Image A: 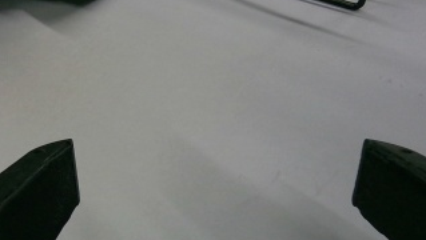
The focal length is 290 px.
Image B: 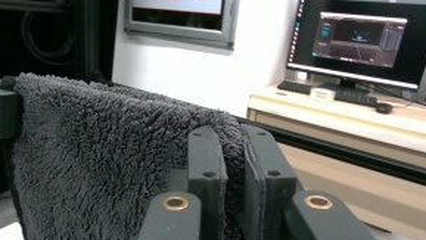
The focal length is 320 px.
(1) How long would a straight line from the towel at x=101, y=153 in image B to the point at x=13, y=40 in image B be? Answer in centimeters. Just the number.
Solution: 146.2
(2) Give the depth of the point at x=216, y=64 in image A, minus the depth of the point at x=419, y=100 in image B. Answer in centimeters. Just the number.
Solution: -131.4
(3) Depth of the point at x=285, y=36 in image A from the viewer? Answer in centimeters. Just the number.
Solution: 19.3
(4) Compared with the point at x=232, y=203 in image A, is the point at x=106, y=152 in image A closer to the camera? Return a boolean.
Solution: false
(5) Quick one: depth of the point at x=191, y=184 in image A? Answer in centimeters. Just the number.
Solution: 14.1
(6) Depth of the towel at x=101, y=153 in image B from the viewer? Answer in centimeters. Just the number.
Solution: 14.0
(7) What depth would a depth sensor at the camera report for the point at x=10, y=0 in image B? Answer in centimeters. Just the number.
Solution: 121.2
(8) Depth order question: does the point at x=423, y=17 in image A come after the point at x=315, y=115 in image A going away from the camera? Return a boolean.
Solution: true
